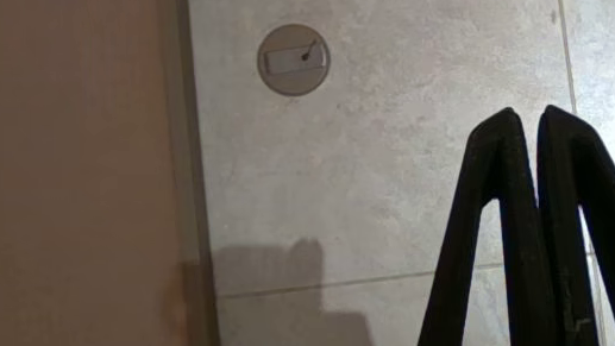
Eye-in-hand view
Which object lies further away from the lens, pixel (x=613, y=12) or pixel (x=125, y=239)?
pixel (x=613, y=12)
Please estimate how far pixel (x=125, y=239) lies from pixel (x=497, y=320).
0.291 m
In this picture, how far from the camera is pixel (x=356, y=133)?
0.625 m
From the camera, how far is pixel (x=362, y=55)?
0.630 m
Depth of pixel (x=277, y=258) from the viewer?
0.628 m
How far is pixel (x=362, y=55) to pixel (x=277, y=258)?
0.177 m
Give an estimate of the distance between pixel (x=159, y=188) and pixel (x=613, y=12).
0.377 m
